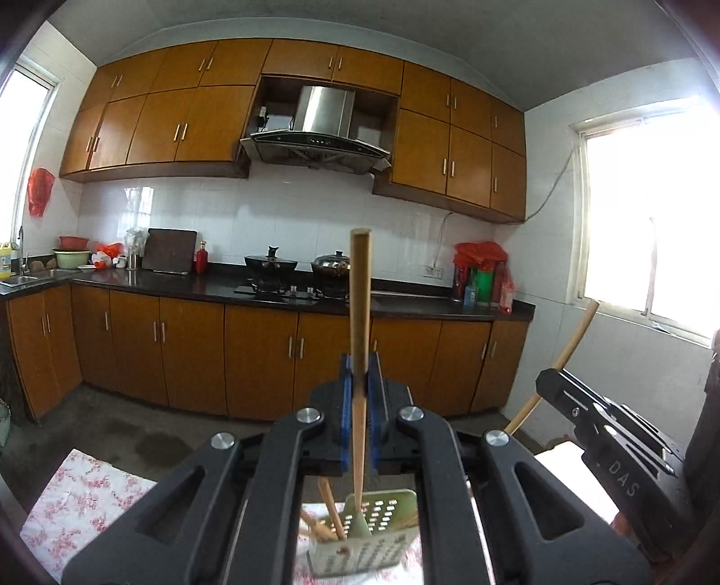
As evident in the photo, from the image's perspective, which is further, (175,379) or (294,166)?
(294,166)

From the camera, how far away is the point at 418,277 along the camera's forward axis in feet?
6.74

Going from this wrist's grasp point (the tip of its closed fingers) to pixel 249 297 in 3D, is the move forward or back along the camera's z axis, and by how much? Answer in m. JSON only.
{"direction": "forward", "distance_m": 1.160}

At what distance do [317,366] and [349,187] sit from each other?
3.997ft

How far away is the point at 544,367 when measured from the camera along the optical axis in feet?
4.92

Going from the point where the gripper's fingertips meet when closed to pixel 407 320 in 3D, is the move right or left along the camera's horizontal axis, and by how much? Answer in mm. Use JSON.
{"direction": "right", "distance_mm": 263}

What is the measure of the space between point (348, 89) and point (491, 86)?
1.19m

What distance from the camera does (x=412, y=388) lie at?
1543 millimetres

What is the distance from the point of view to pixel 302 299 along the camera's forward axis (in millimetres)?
1403

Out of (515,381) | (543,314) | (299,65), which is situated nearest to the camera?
(299,65)

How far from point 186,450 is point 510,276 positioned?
7.477ft

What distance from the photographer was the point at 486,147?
1623 millimetres

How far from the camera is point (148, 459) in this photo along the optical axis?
858 millimetres

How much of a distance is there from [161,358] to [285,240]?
1.10 metres

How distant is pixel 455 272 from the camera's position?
6.690 ft

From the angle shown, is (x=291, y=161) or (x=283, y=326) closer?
(x=283, y=326)

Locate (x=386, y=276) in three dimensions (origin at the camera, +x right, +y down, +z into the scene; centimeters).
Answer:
(20.2, -12.5, 200.1)

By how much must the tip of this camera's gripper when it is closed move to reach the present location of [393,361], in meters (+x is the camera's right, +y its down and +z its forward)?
(0.191, 0.335, 1.353)

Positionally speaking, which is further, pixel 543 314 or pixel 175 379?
pixel 543 314

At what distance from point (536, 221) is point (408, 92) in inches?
50.06

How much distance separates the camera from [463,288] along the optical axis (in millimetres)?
1970

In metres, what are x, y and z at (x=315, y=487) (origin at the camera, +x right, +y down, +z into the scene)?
(-0.192, 0.867, 1.010)

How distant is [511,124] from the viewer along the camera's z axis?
5.392 ft

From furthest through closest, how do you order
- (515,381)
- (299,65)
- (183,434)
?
(515,381) > (299,65) > (183,434)

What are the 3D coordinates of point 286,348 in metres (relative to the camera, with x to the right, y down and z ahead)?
(-0.362, 0.276, 1.344)

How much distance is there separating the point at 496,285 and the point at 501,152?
3.319 ft

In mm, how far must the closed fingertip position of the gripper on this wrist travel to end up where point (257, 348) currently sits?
1307
